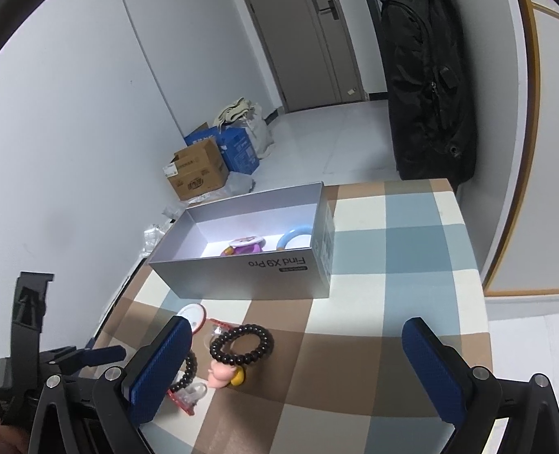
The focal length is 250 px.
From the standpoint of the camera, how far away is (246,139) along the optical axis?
1466mm

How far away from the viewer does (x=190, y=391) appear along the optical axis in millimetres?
180

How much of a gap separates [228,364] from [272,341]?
4.5cm

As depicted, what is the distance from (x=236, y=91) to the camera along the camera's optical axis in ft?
6.062

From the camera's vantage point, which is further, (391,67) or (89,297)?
(89,297)

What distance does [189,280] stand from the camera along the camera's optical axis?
24.7 centimetres

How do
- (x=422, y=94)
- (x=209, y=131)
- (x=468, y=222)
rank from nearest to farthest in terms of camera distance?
(x=422, y=94) → (x=468, y=222) → (x=209, y=131)

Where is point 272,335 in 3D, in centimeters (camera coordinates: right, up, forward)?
(-0.7, -9.4, 20.5)

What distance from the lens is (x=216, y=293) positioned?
9.89 inches

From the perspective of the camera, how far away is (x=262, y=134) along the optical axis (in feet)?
5.408

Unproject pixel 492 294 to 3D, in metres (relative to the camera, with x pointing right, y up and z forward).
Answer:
(0.473, -0.141, 0.395)

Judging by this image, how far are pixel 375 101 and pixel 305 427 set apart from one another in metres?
2.532

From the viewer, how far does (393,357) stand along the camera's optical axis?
0.151 metres

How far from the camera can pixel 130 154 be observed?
1040 mm

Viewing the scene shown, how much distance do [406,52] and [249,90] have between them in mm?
2048

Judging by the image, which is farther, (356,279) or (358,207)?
(358,207)

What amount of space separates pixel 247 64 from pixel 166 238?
2316 mm

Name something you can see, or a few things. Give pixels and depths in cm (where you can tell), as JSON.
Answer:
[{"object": "light blue ring", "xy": [292, 235]}, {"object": "purple trinket", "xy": [247, 244], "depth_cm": 28.2}]
